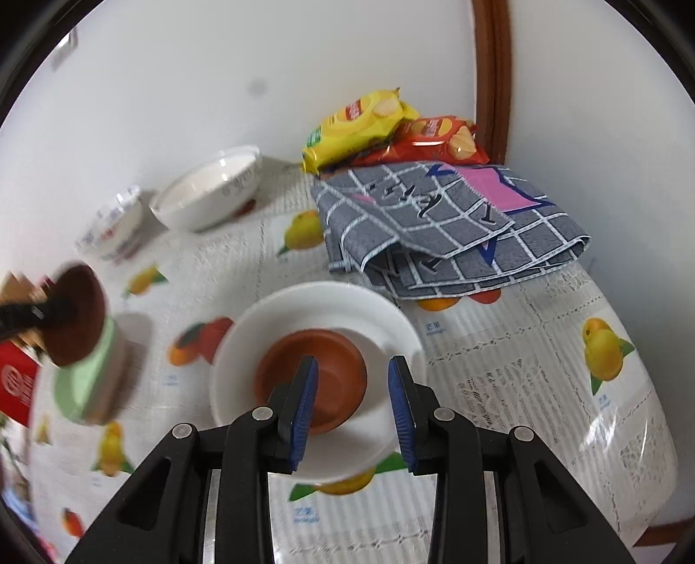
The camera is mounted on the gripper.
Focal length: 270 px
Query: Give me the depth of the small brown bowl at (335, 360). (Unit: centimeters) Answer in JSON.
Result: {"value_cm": 16.4}
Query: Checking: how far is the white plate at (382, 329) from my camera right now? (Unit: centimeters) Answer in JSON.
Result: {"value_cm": 16.1}
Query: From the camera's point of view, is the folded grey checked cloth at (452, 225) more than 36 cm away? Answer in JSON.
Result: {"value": false}
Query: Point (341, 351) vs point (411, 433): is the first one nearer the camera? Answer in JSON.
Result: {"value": false}
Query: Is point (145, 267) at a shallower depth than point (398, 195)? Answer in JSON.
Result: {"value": false}
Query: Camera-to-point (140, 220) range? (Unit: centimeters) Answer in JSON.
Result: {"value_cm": 38.5}
